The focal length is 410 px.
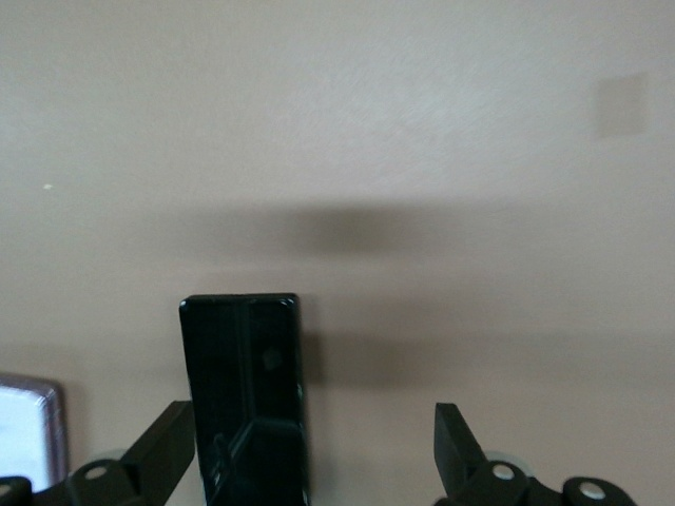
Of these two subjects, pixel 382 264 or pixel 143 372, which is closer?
pixel 382 264

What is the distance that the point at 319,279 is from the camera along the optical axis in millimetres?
237

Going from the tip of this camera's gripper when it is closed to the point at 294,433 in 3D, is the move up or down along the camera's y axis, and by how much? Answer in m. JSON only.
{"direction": "down", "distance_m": 0.045}

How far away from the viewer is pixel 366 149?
219mm

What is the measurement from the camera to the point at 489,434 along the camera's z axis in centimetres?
24.9

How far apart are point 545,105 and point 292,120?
0.131 metres

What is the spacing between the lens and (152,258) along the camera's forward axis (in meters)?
0.243

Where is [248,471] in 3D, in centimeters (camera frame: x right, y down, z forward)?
(-5.9, 13.6, 25.7)

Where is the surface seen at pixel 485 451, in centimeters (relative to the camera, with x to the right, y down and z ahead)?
(9.0, 12.0, 25.1)

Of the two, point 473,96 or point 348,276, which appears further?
point 348,276

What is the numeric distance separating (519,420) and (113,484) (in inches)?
8.77

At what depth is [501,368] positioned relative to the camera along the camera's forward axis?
23.9 centimetres

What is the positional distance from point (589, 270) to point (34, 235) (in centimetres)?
32.5

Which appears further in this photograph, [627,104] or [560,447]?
[560,447]

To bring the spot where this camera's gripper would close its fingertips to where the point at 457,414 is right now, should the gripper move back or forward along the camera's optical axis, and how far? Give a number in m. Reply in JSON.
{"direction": "back", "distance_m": 0.028}

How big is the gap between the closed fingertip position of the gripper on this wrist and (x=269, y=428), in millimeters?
100

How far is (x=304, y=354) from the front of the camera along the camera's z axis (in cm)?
24.9

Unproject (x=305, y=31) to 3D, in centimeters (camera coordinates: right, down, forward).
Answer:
(-1.8, -11.6, 20.8)

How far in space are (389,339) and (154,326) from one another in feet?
0.477

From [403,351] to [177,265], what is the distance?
14.4 centimetres

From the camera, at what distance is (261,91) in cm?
21.7

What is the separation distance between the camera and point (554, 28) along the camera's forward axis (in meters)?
0.199

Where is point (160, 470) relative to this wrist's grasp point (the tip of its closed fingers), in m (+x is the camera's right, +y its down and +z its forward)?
(-0.045, 0.003, -0.041)

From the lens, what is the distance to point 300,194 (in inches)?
8.96

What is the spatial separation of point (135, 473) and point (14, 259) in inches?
8.23
